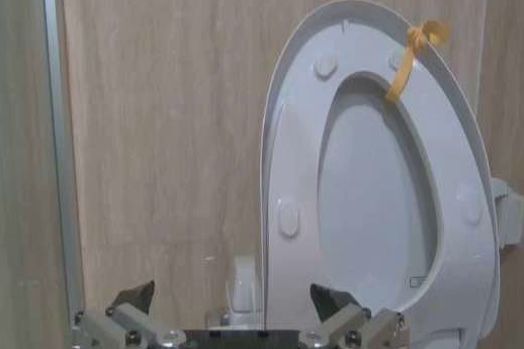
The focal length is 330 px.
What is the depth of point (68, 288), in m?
0.782
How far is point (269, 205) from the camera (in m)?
0.505
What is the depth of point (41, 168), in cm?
69.6
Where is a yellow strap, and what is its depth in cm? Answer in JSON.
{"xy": [434, 32], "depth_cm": 55.5}
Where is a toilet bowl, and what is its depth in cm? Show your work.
Location: (377, 210)
Edges: (261, 213), (496, 213)
Size in the image = 496 − 261 = 235 px
Real size ≈ 38.3 cm
Distance from the camera = focal length × real size ÷ size in the image = 330 × 38.3 ÷ 235 = 53.8 cm
